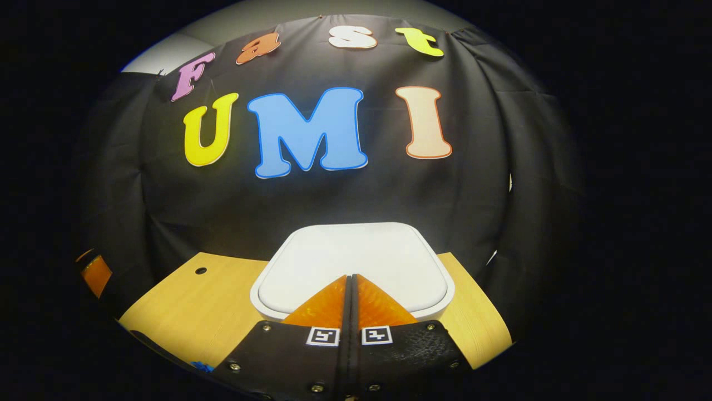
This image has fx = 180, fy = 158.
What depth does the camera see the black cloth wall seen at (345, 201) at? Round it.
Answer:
21 inches
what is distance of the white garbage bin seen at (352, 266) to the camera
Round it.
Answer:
8 inches
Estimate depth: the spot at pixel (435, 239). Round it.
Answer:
23 inches
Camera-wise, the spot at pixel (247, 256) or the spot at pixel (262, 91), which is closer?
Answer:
the spot at pixel (262, 91)
